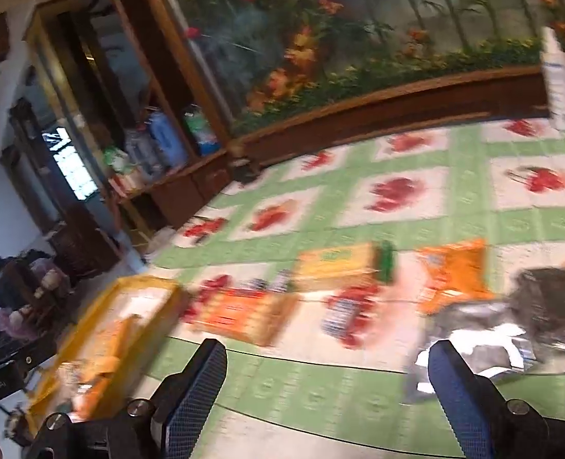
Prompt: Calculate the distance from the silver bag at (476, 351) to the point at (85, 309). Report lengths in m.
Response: 3.66m

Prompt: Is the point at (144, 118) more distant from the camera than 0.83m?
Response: yes

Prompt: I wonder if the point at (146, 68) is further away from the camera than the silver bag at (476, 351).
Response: yes

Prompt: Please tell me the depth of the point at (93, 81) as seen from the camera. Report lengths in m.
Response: 1.89m

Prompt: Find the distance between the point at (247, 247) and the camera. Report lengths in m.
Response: 0.46m

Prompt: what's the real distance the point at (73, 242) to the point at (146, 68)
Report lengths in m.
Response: 3.00m

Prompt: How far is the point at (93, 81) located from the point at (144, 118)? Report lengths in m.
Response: 0.63m

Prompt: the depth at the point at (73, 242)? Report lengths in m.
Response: 3.50m

